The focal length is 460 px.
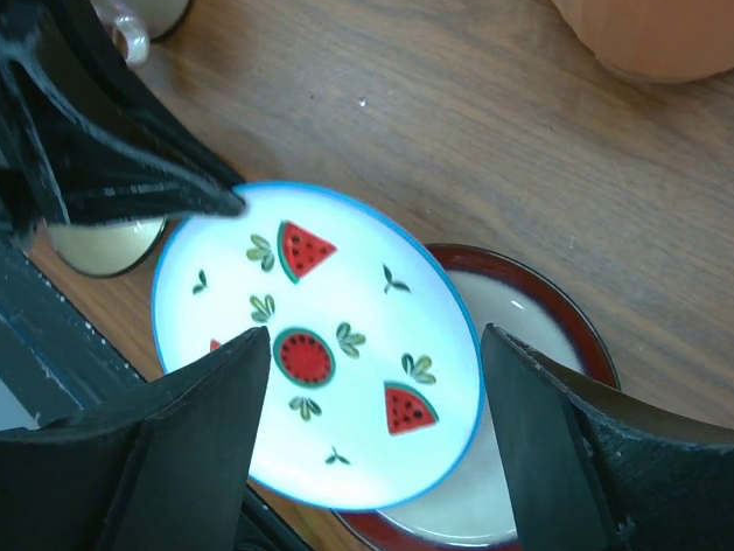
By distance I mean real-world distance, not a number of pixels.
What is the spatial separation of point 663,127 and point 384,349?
20.2cm

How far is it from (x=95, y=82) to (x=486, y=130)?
0.214 meters

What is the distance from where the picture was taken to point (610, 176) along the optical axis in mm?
264

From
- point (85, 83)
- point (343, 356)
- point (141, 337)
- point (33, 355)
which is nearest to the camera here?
point (85, 83)

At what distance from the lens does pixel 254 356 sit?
13.2cm

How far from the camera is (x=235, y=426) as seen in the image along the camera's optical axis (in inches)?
4.53

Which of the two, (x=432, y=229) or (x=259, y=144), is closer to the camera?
(x=432, y=229)

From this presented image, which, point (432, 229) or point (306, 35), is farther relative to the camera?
point (306, 35)

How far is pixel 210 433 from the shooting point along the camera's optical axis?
0.099 metres

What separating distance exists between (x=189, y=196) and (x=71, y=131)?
56mm

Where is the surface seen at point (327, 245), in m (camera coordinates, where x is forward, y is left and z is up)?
(0.236, 0.020, 0.015)

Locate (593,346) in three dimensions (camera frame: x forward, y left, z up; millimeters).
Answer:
(247, -124, -39)

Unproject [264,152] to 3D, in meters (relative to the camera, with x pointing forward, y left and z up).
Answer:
(0.352, 0.078, 0.094)

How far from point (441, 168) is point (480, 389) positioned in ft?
0.487

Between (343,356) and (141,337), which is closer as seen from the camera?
(343,356)

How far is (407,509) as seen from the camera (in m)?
0.285

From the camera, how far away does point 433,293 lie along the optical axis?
21.9cm

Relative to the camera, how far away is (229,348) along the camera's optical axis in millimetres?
122

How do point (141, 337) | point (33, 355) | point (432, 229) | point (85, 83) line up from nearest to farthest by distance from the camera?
point (85, 83) → point (432, 229) → point (141, 337) → point (33, 355)

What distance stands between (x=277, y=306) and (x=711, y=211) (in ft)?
0.809

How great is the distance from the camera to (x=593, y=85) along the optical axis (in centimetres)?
26.9

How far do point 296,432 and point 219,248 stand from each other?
12.2 cm

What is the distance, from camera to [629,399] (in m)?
0.086
